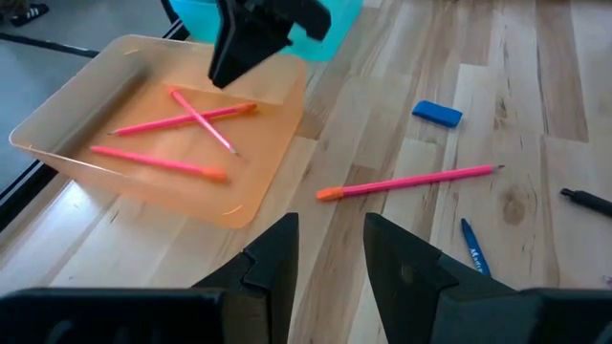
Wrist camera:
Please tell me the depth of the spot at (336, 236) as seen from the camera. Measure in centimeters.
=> Roughly 27.9 centimeters from the viewpoint.
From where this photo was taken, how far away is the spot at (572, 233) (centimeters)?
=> It's about 26.0 centimeters away.
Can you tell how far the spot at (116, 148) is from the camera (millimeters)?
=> Maybe 366 millimeters.
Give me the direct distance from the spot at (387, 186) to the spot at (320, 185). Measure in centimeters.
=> Roughly 6.5 centimeters.
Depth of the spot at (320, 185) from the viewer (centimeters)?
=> Around 31.2 centimeters.
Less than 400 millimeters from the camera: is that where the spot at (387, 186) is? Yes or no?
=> yes
